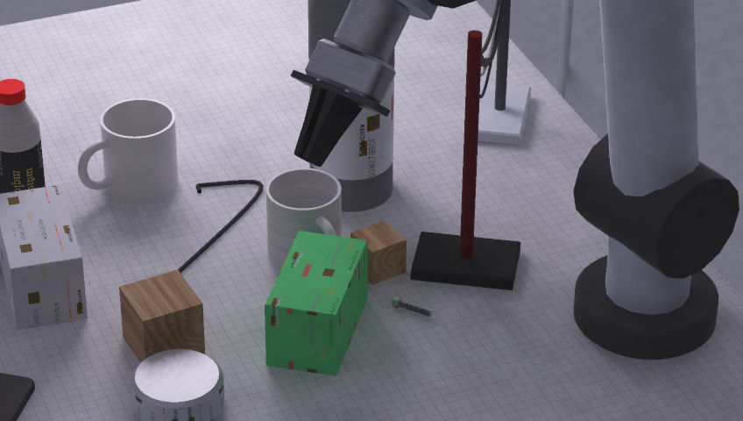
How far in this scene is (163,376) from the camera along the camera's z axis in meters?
1.961

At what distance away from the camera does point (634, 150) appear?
193.4 cm

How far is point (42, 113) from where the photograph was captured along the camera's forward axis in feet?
7.870

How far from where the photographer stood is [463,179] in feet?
6.890

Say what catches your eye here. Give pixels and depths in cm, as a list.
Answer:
- box [316,303]: 199.3 cm
- bottle [18,140]: 215.8 cm

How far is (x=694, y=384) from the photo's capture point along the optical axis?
2.013 m

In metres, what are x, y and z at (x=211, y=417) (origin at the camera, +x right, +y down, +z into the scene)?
(-0.146, 0.189, 1.956)

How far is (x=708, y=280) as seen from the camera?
6.856 ft

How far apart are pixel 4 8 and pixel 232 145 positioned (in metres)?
1.610

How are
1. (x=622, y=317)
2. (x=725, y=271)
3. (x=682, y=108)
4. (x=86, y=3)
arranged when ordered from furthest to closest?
(x=86, y=3) > (x=725, y=271) > (x=622, y=317) > (x=682, y=108)

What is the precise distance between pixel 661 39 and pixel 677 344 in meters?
0.332

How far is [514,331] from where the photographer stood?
81.82 inches

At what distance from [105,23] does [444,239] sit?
2.000 ft

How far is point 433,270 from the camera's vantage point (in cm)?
213.4

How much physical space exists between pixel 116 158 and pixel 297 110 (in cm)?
26.4

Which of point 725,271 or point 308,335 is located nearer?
point 308,335

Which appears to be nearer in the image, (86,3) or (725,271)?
(725,271)

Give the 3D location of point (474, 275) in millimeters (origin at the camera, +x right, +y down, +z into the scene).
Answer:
(102, 65, 2129)
